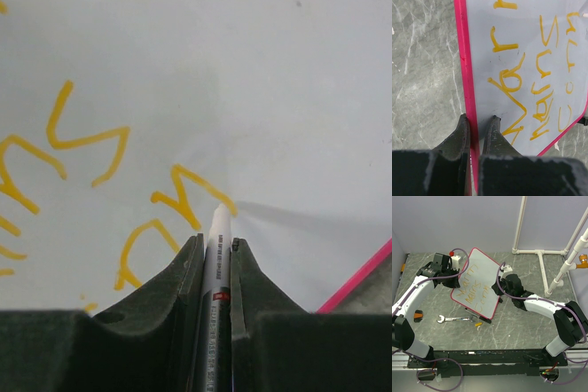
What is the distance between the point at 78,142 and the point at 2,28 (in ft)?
0.181

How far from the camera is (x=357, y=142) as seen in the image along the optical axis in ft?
0.581

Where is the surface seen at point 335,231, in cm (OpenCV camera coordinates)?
(7.2, 1.9, 19.2)

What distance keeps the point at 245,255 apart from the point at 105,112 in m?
0.100

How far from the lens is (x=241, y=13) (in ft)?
0.537

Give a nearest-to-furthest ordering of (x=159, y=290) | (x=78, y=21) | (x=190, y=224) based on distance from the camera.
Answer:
(x=159, y=290) → (x=78, y=21) → (x=190, y=224)

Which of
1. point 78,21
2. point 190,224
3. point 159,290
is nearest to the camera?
point 159,290

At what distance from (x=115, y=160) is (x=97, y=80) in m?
0.036

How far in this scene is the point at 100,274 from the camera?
0.200 m

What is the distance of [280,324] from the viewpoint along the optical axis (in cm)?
3.2

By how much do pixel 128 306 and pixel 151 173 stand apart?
108 millimetres

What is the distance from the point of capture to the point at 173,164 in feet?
0.604

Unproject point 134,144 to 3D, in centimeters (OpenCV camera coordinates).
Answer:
(-2.8, -2.4, 18.3)

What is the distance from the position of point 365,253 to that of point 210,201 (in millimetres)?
87

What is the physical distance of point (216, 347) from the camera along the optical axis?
86mm

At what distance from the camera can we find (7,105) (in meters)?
0.180

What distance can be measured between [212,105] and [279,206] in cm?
5.9

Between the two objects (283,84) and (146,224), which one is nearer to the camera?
(283,84)

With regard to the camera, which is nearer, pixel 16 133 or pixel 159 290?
pixel 159 290

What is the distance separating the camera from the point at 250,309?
0.262ft

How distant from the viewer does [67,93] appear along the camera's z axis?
0.178m

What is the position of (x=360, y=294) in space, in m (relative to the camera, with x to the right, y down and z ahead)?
(0.105, 0.063, 0.236)

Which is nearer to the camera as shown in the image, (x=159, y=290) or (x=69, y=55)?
(x=159, y=290)
